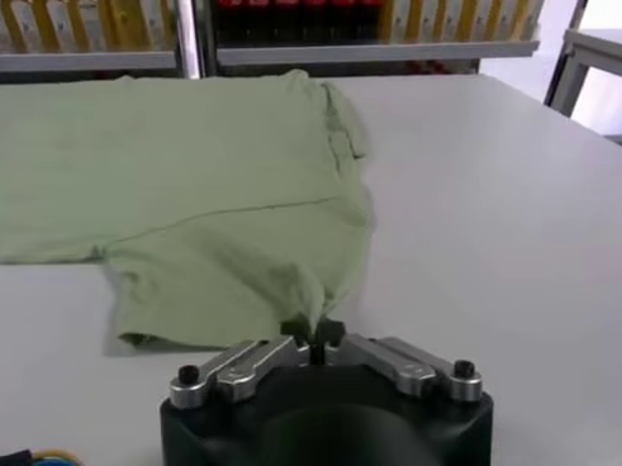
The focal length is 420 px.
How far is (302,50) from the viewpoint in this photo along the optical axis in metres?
1.081

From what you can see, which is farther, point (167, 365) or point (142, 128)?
point (142, 128)

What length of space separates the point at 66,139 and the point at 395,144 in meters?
0.345

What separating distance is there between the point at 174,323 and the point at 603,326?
24.8 cm

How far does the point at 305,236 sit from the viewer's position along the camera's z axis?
30.6 centimetres

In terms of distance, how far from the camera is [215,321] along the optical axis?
0.836 ft

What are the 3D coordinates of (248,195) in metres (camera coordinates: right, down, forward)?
(-0.052, -0.031, 0.352)

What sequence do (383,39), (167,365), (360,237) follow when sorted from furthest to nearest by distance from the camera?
(383,39) → (360,237) → (167,365)

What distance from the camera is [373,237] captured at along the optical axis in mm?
305

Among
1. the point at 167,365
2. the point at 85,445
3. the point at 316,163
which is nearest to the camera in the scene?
the point at 85,445

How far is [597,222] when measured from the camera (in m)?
0.323

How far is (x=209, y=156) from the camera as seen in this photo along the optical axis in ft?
1.354

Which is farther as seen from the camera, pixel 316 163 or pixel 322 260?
pixel 316 163

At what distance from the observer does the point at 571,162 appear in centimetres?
40.5

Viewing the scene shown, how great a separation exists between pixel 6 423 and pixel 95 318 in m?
0.067

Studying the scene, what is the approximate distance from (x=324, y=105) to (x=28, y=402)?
0.422 m

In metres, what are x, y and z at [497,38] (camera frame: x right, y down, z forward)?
(0.518, -0.541, 1.177)

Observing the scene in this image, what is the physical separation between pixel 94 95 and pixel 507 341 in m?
0.544

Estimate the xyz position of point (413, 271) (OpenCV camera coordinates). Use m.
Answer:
(0.067, 0.025, 0.274)

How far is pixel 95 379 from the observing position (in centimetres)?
20.6

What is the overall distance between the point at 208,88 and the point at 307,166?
9.80 inches

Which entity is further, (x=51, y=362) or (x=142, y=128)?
(x=142, y=128)

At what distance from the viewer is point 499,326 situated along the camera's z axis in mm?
238
